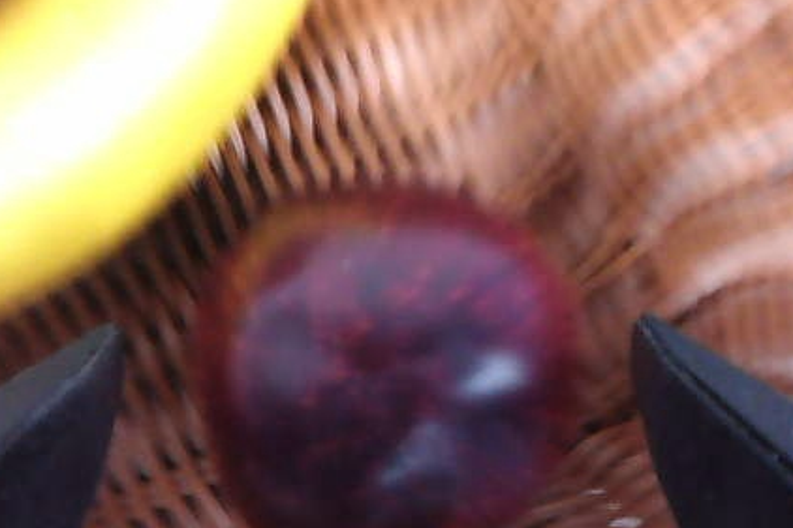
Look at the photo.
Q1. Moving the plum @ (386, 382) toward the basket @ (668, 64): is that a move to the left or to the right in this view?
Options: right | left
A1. right

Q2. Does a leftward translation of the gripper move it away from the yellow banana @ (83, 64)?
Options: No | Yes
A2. No

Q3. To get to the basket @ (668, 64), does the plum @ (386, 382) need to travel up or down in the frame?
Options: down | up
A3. up

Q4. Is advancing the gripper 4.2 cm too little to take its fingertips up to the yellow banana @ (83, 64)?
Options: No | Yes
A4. No

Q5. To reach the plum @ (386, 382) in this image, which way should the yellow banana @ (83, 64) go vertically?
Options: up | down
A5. down

